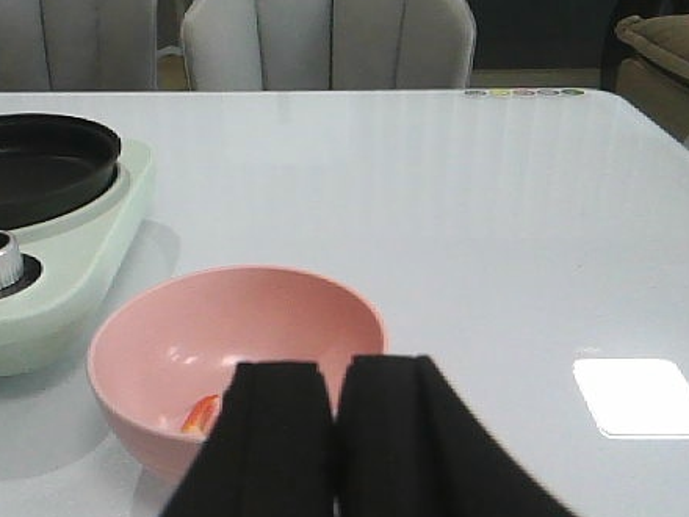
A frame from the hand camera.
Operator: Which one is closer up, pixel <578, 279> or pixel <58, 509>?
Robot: pixel <58, 509>
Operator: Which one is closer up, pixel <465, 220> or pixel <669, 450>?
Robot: pixel <669, 450>
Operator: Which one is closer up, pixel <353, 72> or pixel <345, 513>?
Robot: pixel <345, 513>
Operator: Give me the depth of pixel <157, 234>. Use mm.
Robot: 572
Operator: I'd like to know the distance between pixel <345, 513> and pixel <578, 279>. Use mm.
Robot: 461
